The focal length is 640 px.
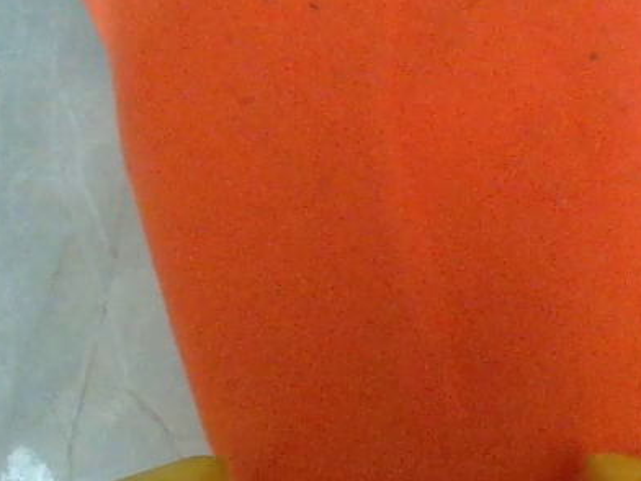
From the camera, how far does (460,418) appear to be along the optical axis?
94mm

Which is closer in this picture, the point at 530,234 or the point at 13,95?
the point at 530,234

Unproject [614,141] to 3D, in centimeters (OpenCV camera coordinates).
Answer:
(4.8, -1.6, 10.0)

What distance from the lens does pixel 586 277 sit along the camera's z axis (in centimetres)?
9.6

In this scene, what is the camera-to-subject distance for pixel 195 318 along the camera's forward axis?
103 mm

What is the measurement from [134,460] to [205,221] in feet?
0.18

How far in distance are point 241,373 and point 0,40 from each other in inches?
3.37

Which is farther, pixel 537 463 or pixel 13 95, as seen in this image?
pixel 13 95

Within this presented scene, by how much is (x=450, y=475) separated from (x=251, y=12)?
78 millimetres

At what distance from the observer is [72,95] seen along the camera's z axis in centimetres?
13.2

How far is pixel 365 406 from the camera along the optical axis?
9.6cm

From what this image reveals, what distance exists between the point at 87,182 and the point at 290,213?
0.05m

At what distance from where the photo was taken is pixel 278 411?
0.10 meters

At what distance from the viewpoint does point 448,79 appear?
0.338 ft

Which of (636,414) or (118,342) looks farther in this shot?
(118,342)

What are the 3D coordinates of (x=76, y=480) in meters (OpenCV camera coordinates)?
(-0.047, 0.047, 0.130)

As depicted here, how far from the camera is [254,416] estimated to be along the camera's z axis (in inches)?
3.93

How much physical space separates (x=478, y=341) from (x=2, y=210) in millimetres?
96

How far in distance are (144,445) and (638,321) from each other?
94 millimetres

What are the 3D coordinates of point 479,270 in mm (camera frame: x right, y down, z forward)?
(25, 5, 97)

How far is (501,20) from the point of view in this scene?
4.05 inches
